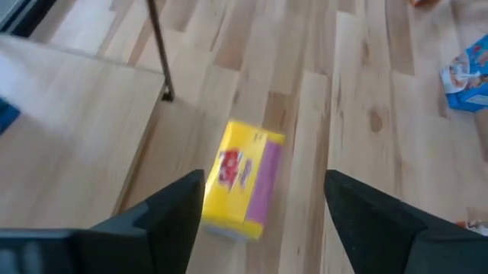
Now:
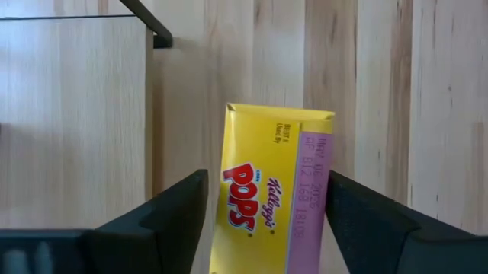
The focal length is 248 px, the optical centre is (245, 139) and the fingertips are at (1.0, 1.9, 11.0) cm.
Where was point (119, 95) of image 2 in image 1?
[128, 117]
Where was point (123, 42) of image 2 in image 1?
[144, 86]
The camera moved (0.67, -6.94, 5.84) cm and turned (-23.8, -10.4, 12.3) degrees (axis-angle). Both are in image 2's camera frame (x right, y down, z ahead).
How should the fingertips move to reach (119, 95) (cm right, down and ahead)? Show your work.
Match in image 1: (128, 117)
Lens distortion: small
Corrected for the turn = (128, 117) rotated by (23.8, 10.4, -12.3) degrees = (157, 32)
Disparity in y = 32 - 95 = -63 px
Pixels from centre = 32 - 139 = -107 px
Depth = (focal length * move down - pixels from centre * move ahead) / disparity = (248 * (-6.94) - (-107) * 5.84) / (-63) = (-1721.12 - (-624.88)) / (-63) = -1096.24 / (-63) = 17.4 cm
Right of the camera = (x - centre x) * depth / focal length = (119 - 245) * 17.4 / 248 = -8.8 cm
Down from the camera = (y - centre y) * depth / focal length = (95 - 139) * 17.4 / 248 = -3.1 cm
Offset = (right, down, depth) - fingertips = (-8.8, -3.1, 17.4) - (1.0, 1.9, 11.0) = (-9.8, -5.0, 6.4) cm
Between the fingers? no
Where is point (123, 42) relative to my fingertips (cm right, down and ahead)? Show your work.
Match in image 1: (144, 86)
Lens distortion: small
Corrected for the turn = (144, 86) rotated by (23.8, 10.4, -12.3) degrees = (159, -8)
Disparity in y = -8 - 42 = -50 px
Pixels from centre = -8 - 139 = -147 px
Depth = (focal length * move down - pixels from centre * move ahead) / disparity = (248 * (-6.94) - (-147) * 5.84) / (-50) = (-1721.12 - (-858.48)) / (-50) = -862.64 / (-50) = 17.3 cm
Right of the camera = (x - centre x) * depth / focal length = (123 - 245) * 17.3 / 248 = -8.5 cm
Down from the camera = (y - centre y) * depth / focal length = (42 - 139) * 17.3 / 248 = -6.8 cm
Offset = (right, down, depth) - fingertips = (-8.5, -6.8, 17.3) - (1.0, 1.9, 11.0) = (-9.5, -8.7, 6.3) cm
Between the fingers? no
